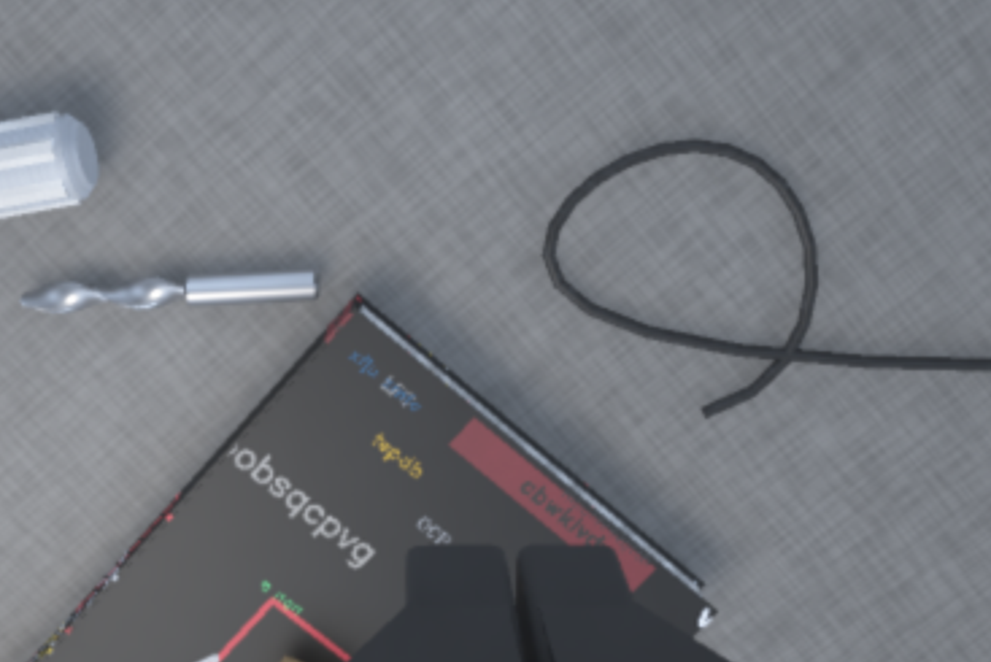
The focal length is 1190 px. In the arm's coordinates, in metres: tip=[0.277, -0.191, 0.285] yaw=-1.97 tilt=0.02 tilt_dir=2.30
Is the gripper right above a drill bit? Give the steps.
Drill bit: pixel (190, 290)
Going straight down, the gripper lands at: (449, 209)
Error right in the picture ≈ -0.071 m
Error up in the picture ≈ -0.020 m
Picture right, in the arm's axes = (cos(yaw), sin(yaw)) = (cos(-1.97), sin(-1.97)) = (-0.389, -0.921)
Picture up, in the arm's axes = (-sin(yaw), cos(yaw)) = (0.921, -0.389)
Move = error right × picture right + error up × picture up = -0.071 × (-0.389, -0.921) + (-0.020) × (0.921, -0.389) = (0.009, 0.073) m
Goal = tip + move = (0.277, -0.191) + (0.009, 0.073) = (0.286, -0.118) m
Distance to move = √(0.009² + 0.073²) = 0.074 m
Lined up (within 0.02 m)? 0.074 ≥ 0.02, so no
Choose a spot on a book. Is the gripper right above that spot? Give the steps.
Book: pixel (260, 595)
Going straight down, the gripper lands at: (449, 209)
Error right in the picture ≈ -0.054 m
Error up in the picture ≈ -0.107 m
Picture right, in the arm's axes = (cos(yaw), sin(yaw)) = (cos(-1.97), sin(-1.97)) = (-0.389, -0.921)
Picture up, in the arm's axes = (-sin(yaw), cos(yaw)) = (0.921, -0.389)
Move = error right × picture right + error up × picture up = -0.054 × (-0.389, -0.921) + (-0.107) × (0.921, -0.389) = (-0.078, 0.091) m
Goal = tip + move = (0.277, -0.191) + (-0.078, 0.091) = (0.199, -0.100) m
Distance to move = √((-0.078)² + 0.091²) = 0.120 m
Lined up (within 0.02 m)? 0.120 ≥ 0.02, so no
